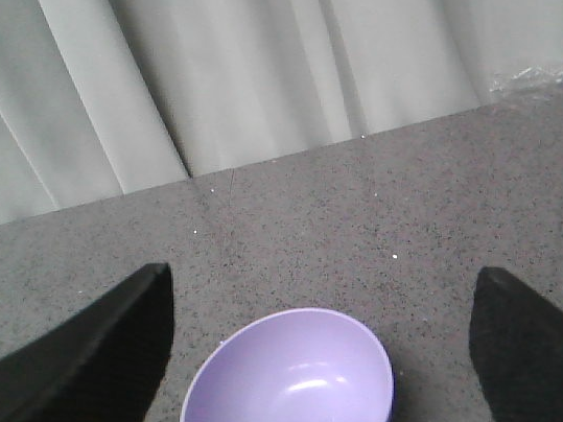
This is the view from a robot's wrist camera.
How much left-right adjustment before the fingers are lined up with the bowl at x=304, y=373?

Left by 1.4 centimeters.

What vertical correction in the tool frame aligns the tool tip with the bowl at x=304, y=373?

Down by 19.7 centimeters.

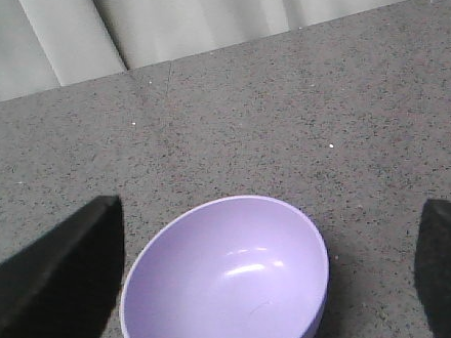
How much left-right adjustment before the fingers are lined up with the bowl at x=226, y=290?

Left by 3.2 centimeters.

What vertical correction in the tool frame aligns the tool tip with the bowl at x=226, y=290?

Down by 18.1 centimeters.

